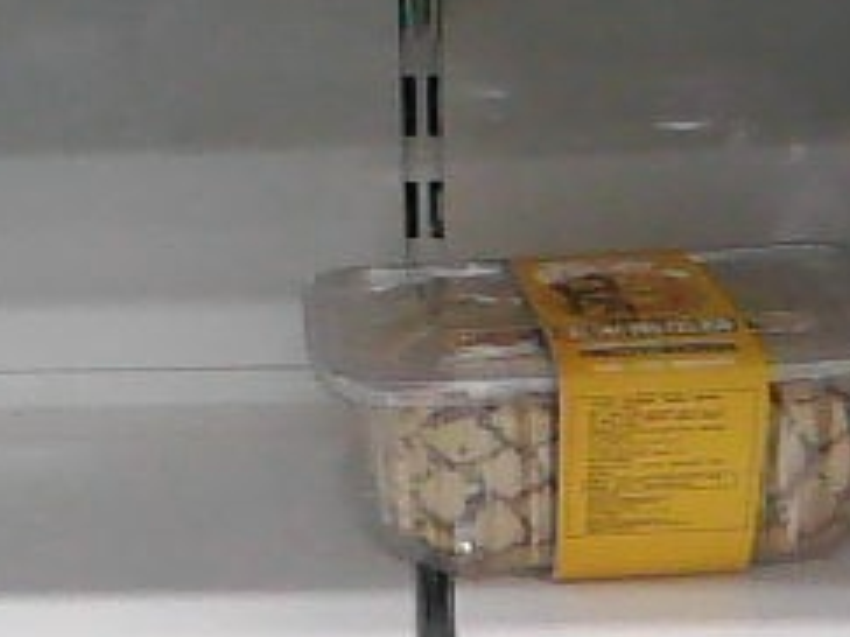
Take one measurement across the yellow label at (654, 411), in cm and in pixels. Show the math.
Physical size ≈ 7.1 cm
Edges: (560, 420), (766, 401)
Size in the image = sqrt((766 - 560)^2 + (420 - 401)^2) = 207 px
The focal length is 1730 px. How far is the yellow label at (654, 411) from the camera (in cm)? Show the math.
Depth = focal length * physical size / size in the image = 1730 * 7.1 / 207 = 59.3 cm
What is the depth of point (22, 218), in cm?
82.9
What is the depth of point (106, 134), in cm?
81.2
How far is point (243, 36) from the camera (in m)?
0.79
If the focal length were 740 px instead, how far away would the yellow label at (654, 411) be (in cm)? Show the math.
Depth = focal length * physical size / size in the image = 740 * 7.1 / 207 = 25.4 cm
